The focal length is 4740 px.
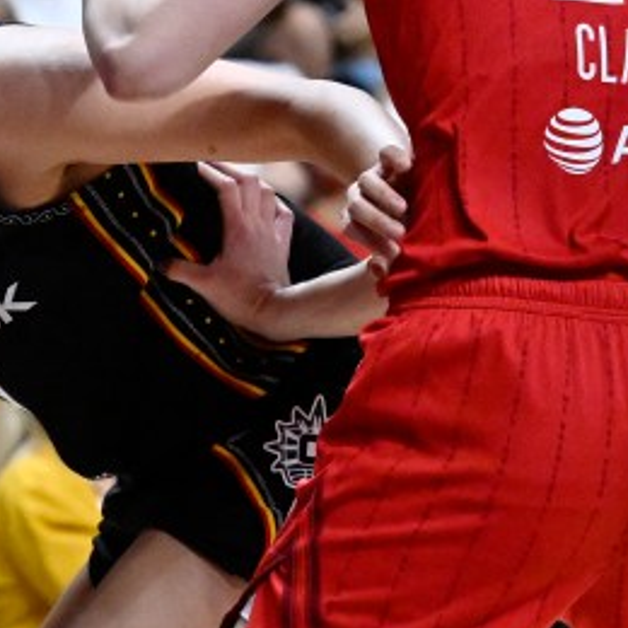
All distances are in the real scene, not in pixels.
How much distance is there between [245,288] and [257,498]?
309 millimetres

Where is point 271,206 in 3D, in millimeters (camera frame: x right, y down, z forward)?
(-61, -154, 6809)

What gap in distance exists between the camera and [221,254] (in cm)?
673

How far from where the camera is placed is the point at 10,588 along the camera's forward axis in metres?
11.0

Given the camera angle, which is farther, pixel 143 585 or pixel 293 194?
pixel 293 194

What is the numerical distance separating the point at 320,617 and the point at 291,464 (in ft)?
4.58

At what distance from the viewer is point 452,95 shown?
548 cm

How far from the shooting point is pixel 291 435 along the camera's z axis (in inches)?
269

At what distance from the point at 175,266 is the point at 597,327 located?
134cm

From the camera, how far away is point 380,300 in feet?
20.7

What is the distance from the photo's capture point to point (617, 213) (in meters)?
5.49

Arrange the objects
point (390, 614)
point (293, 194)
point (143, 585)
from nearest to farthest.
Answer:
point (390, 614) < point (143, 585) < point (293, 194)

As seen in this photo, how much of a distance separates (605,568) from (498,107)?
1.88 ft

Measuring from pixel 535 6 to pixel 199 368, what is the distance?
145cm

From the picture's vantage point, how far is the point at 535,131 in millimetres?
5447

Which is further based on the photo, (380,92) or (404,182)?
(380,92)

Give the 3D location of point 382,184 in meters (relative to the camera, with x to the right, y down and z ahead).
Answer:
(0.08, -0.15, 5.60)

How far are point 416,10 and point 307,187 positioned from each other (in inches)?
308

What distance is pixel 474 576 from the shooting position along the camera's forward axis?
5394 mm

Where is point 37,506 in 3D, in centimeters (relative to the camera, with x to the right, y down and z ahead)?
(-63, 44, 1077)

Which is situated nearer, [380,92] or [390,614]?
[390,614]

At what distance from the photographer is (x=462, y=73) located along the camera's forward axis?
5.47m

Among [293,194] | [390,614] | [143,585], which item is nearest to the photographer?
[390,614]
